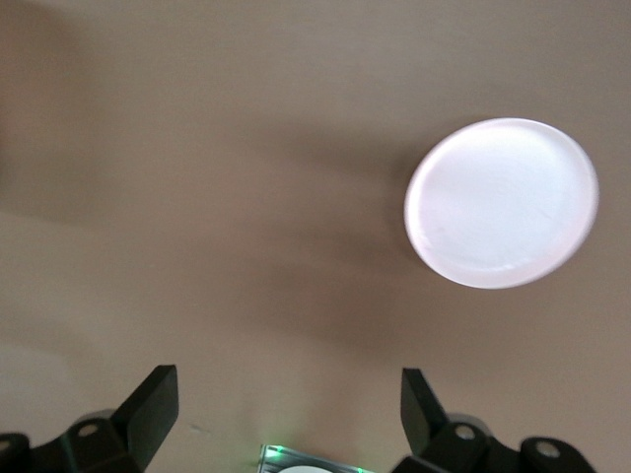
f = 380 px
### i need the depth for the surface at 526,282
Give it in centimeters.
approximately 44.0 cm

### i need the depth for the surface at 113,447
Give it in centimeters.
approximately 10.0 cm

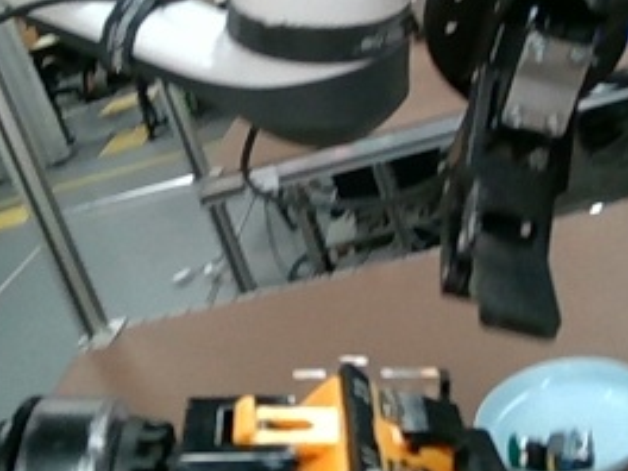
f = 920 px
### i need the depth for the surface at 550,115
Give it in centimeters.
approximately 35.5 cm

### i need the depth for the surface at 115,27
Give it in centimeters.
approximately 46.3 cm

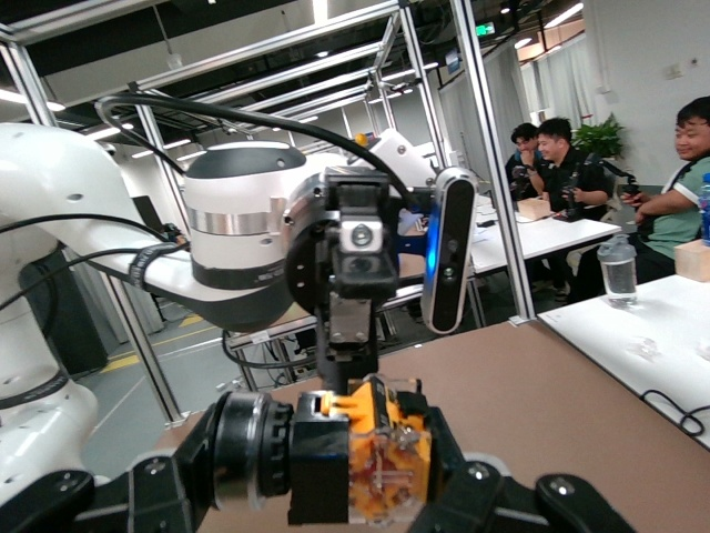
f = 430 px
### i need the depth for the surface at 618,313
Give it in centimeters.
approximately 121.0 cm

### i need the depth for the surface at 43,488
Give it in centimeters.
approximately 10.2 cm

